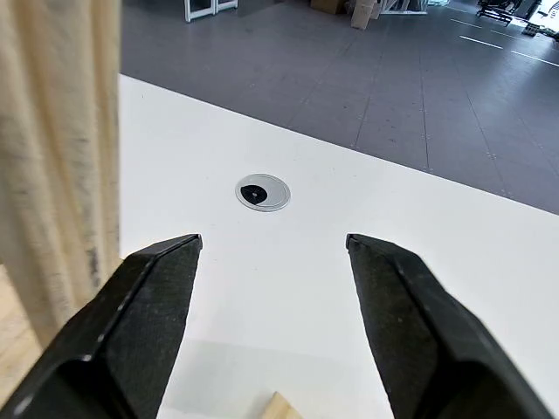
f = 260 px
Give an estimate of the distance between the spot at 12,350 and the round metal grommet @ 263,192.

approx. 8.6 inches

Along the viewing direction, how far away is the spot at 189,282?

approx. 3.7 inches

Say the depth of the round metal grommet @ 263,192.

approx. 11.2 inches

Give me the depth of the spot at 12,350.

approx. 5.3 inches

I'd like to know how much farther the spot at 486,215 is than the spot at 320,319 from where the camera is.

approx. 4.4 inches

